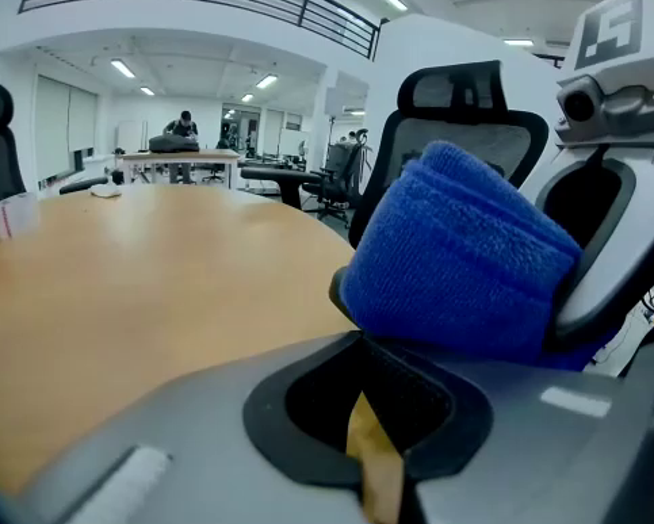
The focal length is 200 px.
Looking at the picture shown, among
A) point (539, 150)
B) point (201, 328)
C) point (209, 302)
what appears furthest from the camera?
point (539, 150)

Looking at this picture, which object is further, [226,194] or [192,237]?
[226,194]

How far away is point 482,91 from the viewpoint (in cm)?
28.5

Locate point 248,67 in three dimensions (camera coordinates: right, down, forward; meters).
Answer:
(-1.743, -3.759, 2.934)

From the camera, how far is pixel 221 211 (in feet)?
1.396

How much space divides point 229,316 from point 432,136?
0.629 m

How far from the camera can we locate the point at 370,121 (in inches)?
126.37

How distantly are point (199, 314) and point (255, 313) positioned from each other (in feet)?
0.178

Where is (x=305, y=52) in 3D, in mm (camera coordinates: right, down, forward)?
(-485, -3231, 2245)

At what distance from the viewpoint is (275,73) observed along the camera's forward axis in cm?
326.6

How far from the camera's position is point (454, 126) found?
40.4cm

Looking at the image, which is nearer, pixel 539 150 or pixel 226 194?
pixel 539 150

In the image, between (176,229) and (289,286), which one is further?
(176,229)

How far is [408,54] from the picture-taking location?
214.2 cm

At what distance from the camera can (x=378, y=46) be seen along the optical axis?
100.88 inches

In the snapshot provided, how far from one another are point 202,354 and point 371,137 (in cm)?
402.6

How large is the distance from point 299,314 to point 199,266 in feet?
0.501

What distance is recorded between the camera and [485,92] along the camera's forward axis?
28.0cm

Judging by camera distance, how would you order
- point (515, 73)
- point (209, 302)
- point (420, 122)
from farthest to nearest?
point (515, 73) → point (420, 122) → point (209, 302)

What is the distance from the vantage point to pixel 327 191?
2.248 m

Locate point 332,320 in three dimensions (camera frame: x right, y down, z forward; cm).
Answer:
(0.5, 5.9, 20.6)

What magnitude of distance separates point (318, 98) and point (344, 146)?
3.423ft

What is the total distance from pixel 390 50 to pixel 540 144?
13.691 feet
